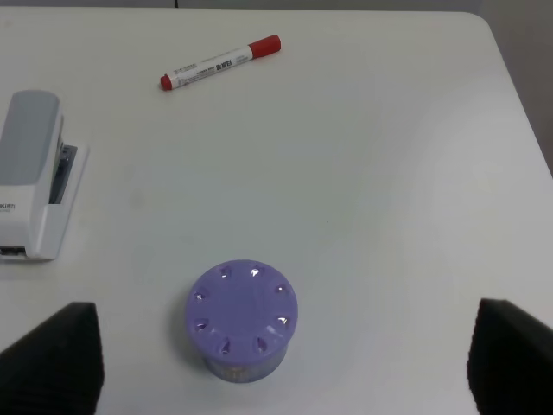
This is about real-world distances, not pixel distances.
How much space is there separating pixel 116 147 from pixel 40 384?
1.467 ft

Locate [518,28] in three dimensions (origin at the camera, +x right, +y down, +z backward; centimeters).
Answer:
(34.8, -26.0, -75.3)

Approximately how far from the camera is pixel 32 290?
417 millimetres

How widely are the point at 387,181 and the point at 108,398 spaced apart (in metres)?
0.300

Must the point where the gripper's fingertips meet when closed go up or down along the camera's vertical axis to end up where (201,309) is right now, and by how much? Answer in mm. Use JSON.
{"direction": "down", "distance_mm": 35}

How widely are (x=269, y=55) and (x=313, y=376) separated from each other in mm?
379

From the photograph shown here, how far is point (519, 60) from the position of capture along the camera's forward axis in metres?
0.800

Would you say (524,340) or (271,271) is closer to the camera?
(524,340)

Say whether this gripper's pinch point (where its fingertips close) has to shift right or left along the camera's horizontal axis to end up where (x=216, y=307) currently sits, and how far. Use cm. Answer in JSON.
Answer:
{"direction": "left", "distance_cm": 4.3}

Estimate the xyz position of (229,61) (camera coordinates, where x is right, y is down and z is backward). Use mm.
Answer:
(-50, -165, -578)

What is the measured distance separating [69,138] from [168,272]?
191mm

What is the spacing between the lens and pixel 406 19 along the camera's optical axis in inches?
25.78

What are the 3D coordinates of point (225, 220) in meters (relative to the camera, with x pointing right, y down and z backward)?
(-0.043, 0.008, -0.461)

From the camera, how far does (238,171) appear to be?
19.52 inches

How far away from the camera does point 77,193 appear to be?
18.77 inches

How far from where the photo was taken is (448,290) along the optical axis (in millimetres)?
421

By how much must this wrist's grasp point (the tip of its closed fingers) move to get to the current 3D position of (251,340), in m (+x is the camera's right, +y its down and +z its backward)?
(-0.020, 0.052, -0.214)

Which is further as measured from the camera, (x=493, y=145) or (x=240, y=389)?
(x=493, y=145)

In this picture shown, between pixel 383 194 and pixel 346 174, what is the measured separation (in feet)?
0.133

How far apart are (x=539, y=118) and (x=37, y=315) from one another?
824 millimetres

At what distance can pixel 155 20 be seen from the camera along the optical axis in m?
0.647

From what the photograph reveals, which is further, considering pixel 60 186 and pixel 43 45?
pixel 43 45

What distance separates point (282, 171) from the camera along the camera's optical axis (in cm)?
49.7

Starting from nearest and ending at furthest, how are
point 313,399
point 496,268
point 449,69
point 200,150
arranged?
point 313,399
point 496,268
point 200,150
point 449,69

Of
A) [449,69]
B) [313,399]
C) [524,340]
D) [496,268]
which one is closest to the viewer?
[524,340]

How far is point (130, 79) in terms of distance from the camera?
57.8 centimetres

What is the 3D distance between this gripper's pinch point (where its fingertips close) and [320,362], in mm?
278
